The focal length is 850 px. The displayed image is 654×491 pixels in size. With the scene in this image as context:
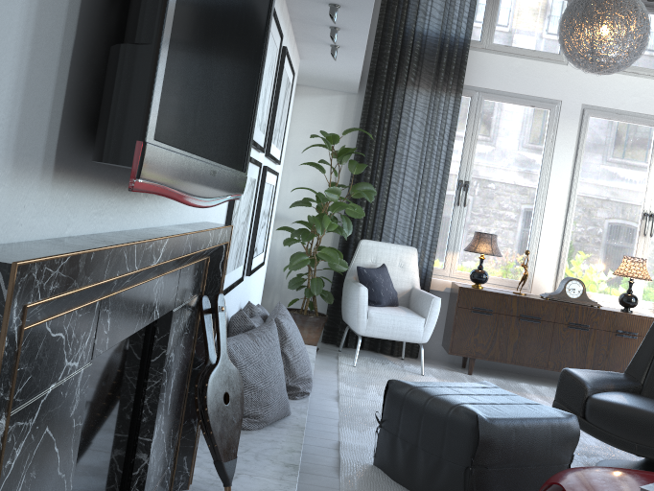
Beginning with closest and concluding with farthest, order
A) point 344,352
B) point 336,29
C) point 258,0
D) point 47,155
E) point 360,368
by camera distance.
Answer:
1. point 47,155
2. point 258,0
3. point 336,29
4. point 360,368
5. point 344,352

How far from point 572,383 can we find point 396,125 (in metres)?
2.86

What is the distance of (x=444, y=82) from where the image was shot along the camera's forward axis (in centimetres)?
627

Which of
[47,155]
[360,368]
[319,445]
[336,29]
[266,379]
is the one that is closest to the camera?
[47,155]

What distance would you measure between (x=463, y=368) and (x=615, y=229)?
1574 mm

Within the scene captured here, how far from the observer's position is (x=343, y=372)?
5.35 meters

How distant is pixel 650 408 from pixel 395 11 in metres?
3.59

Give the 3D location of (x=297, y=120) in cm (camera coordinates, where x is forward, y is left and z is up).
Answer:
(640, 22, 95)

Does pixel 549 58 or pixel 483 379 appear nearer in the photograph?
pixel 483 379

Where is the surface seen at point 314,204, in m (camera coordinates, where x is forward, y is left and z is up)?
(6.42, 0.10, 0.31)

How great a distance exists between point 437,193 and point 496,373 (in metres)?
1.39

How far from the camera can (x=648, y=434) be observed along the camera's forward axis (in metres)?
3.68

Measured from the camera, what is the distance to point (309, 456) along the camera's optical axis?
3501 millimetres

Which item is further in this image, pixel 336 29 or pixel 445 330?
pixel 445 330

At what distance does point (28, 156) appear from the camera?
1.01 metres

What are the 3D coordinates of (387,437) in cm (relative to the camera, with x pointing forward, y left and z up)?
(339, -24, -76)

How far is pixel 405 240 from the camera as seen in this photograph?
6.26 metres

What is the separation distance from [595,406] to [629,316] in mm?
2316

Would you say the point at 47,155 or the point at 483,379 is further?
the point at 483,379

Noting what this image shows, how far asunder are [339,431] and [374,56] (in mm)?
3233

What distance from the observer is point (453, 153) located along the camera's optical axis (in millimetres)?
6415

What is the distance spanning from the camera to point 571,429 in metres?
3.29

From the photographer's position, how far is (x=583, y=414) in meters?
3.88
